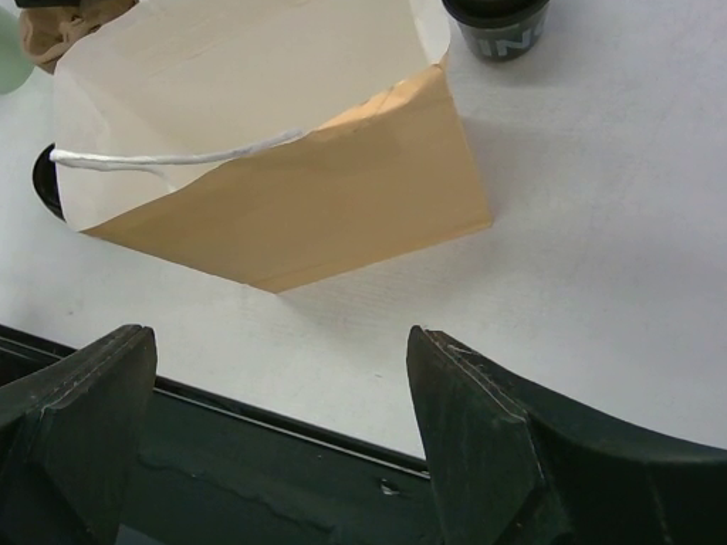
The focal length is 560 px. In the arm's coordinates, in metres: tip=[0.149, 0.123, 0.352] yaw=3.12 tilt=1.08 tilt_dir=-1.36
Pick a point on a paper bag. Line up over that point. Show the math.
Paper bag: pixel (307, 40)
Spot straight below the gripper: (441, 325)
Gap right in the picture ≈ -0.053 m
Gap up in the picture ≈ 0.177 m
Picture right, in the arm's axes = (cos(yaw), sin(yaw)) = (cos(3.12), sin(3.12)) = (-1.000, 0.022)
Picture up, in the arm's axes = (-sin(yaw), cos(yaw)) = (-0.022, -1.000)
Move = gap right × picture right + gap up × picture up = -0.053 × (-1.000, 0.022) + 0.177 × (-0.022, -1.000) = (0.049, -0.178) m
New position = tip + move = (0.149, 0.123) + (0.049, -0.178) = (0.198, -0.055) m
Length of the move = √(0.049² + (-0.178)²) = 0.185 m
Lined up already (within 0.02 m)? 0.185 ≥ 0.02, so no
